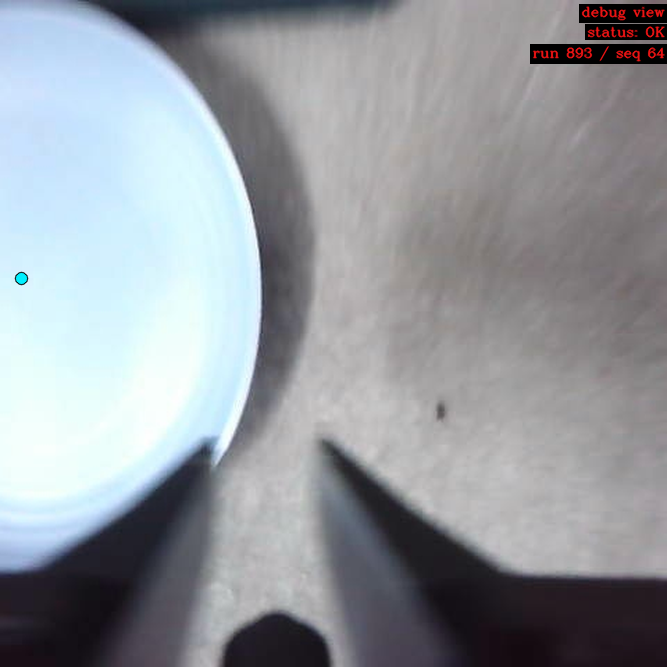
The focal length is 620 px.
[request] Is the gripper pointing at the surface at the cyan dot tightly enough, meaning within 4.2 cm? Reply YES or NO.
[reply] NO.
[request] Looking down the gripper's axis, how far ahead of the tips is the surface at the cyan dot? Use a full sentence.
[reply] The surface at the cyan dot lies ahead of the gripper tips, along the gripper axis, by 11.8 cm.
